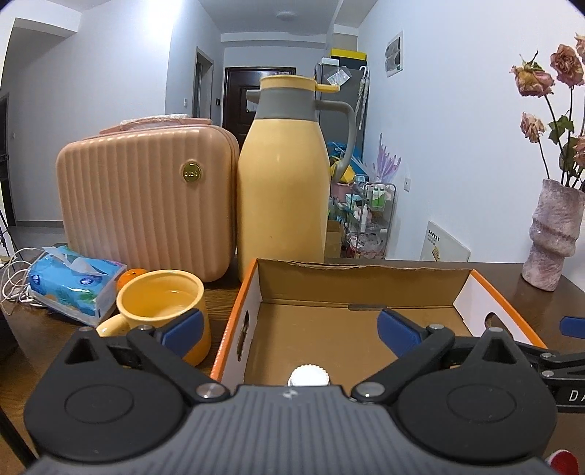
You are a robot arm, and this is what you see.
- If you stretched a string from the yellow mug at pixel (164,307) straight to the blue tissue pack at pixel (73,281), how long would it be in centimetres?
- Roughly 13.4 cm.
- At what distance from the camera does the white ridged cap at pixel (309,376) appear in centimetres?
- Looks like 23.5 cm.
- the depth at the pink ribbed case at pixel (146,201) in centimetres?
- I'd say 33.6 cm.
- What's the z-distance of the tall yellow thermos jug at pixel (281,182) from the camera in centimetres?
- It's about 34.5 cm away.
- If I'm looking through this camera, how far away is the open cardboard box at pixel (365,285) in centimetres?
- 36.1 cm, roughly.
- Give me the depth of the blue tissue pack at pixel (73,281). (in centimetres)
- Somewhere near 26.4 cm.
